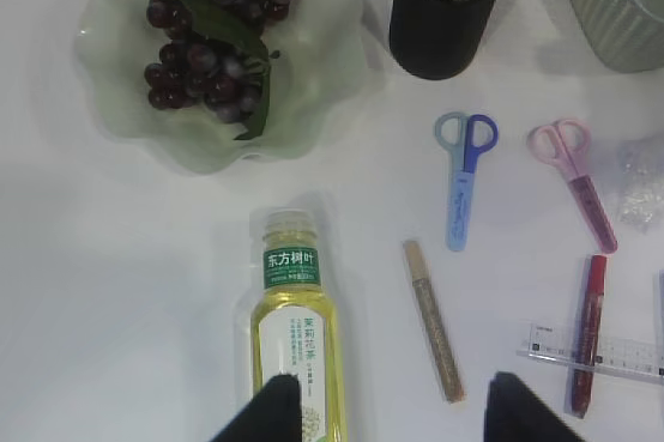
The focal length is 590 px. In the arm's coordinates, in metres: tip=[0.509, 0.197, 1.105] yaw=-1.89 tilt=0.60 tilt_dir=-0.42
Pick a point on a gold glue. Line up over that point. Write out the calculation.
Gold glue: at (432, 321)
Where the gripper would land: (356, 402)
Gap right in the image ≈ 0.056 m
Gap up in the image ≈ 0.062 m
Image right, in the arm's axes = (cos(yaw), sin(yaw)) = (cos(-1.89), sin(-1.89)) = (-0.314, -0.949)
Image up, in the arm's axes = (-sin(yaw), cos(yaw)) = (0.949, -0.314)
Move = gap right × image right + gap up × image up = 0.056 × (-0.314, -0.949) + 0.062 × (0.949, -0.314) = (0.041, -0.073) m
New position = tip + move = (0.509, 0.197) + (0.041, -0.073) = (0.550, 0.124) m
Length of the move = √(0.041² + (-0.073)²) = 0.084 m
Lined up to begin with (within 0.02 m)? 0.084 ≥ 0.02, so no
